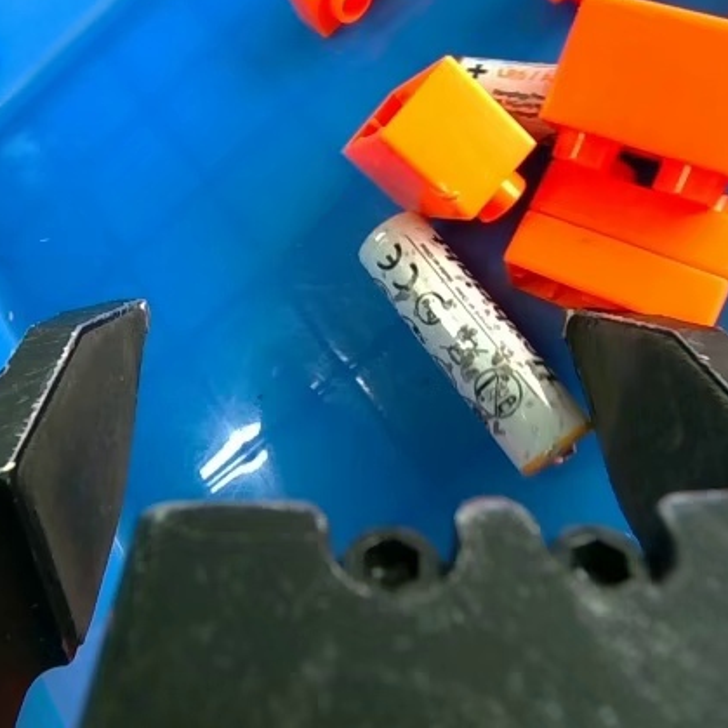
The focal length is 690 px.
In the real world, how long is the silver battery at column 532, row 416 in centimeters?
Answer: 5.2
Need the farther of the blue bin and the silver battery at column 532, row 416 from the camera.
Answer: blue bin
In the real world, how wide is the silver battery at column 532, row 416 in centimeters?
Answer: 1.4
